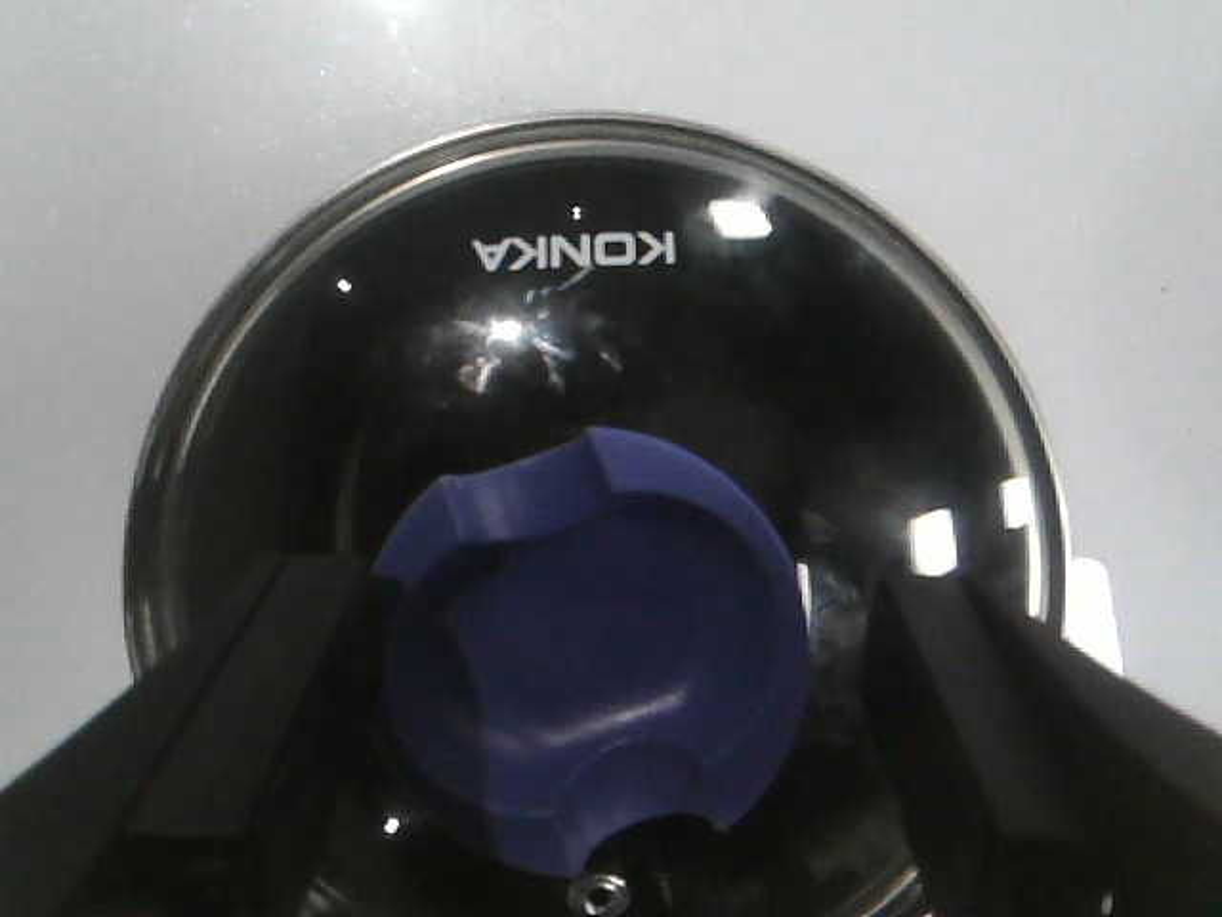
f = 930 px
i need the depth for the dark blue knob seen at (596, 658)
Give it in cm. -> 13.2
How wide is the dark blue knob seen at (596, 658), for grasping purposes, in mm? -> 58
